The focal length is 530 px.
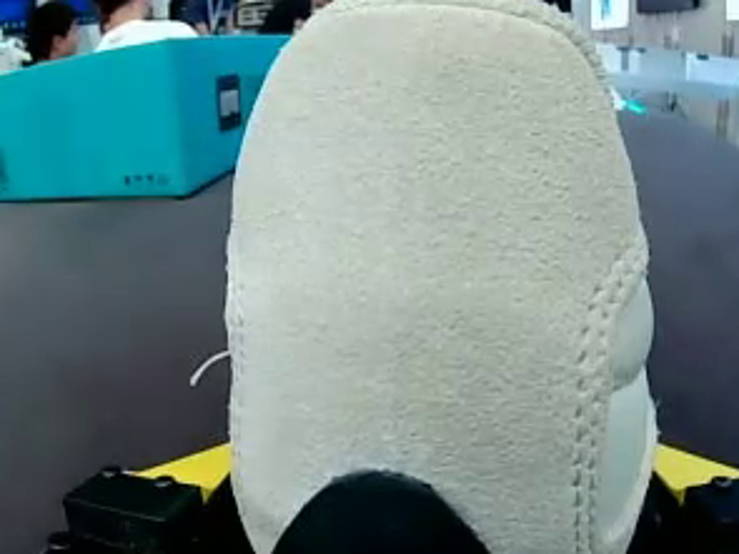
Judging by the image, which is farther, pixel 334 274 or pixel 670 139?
pixel 670 139

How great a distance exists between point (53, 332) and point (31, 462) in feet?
0.332

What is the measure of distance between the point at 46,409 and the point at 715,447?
0.250 metres

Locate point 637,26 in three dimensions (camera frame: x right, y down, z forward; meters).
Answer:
(2.961, -2.833, 4.941)

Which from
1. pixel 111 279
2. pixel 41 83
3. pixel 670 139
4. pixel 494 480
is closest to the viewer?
pixel 494 480

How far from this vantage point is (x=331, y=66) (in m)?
0.066

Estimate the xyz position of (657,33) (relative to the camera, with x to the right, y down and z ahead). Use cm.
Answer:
(303.2, -261.1, 464.1)

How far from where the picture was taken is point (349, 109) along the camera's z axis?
65mm

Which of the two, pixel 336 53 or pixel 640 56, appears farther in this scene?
pixel 640 56

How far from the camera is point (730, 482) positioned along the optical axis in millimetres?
71

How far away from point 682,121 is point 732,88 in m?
1.264

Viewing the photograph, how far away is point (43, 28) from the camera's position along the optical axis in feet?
4.677

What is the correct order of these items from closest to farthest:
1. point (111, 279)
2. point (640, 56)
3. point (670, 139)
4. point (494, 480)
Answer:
1. point (494, 480)
2. point (111, 279)
3. point (670, 139)
4. point (640, 56)

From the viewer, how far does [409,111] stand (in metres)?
0.063

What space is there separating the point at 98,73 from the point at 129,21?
1.124m

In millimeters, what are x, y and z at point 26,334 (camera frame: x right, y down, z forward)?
(-182, 33, 237)

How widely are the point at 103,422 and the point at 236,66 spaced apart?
433mm

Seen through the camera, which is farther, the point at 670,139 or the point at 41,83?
the point at 670,139

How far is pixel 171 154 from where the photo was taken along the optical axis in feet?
1.417

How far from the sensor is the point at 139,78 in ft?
1.332

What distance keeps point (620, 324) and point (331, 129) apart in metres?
0.045

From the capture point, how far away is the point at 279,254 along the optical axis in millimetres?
69

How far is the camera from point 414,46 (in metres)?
0.063
